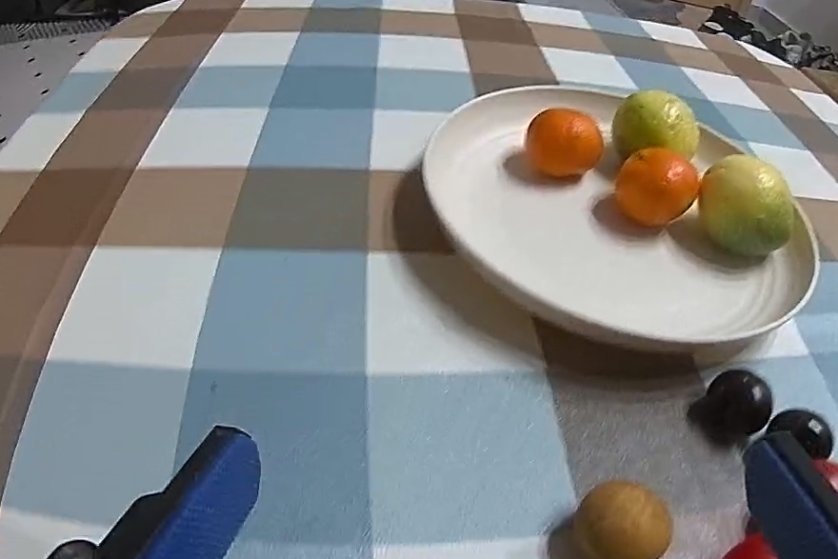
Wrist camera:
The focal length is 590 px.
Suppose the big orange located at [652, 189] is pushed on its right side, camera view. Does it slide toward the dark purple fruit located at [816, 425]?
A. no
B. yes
A
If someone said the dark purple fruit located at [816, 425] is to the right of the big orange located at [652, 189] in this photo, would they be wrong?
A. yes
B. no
B
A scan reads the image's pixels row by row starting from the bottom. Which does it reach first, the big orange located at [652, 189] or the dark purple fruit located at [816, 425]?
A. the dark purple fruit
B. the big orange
A
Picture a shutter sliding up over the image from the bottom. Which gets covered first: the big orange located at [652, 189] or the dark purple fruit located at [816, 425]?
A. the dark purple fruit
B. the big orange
A
